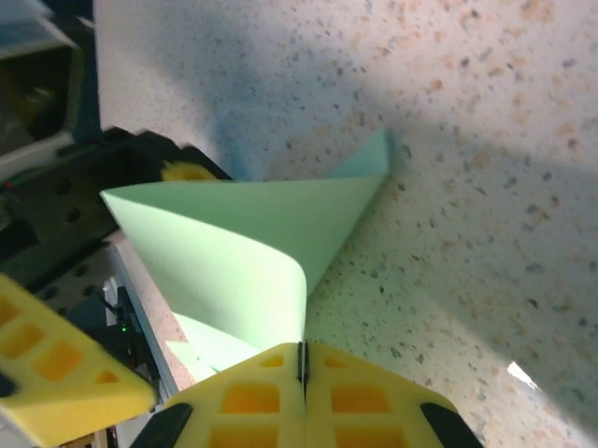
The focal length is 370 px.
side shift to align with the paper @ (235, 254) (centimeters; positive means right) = -1.9
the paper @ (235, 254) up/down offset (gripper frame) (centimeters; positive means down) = -2.1
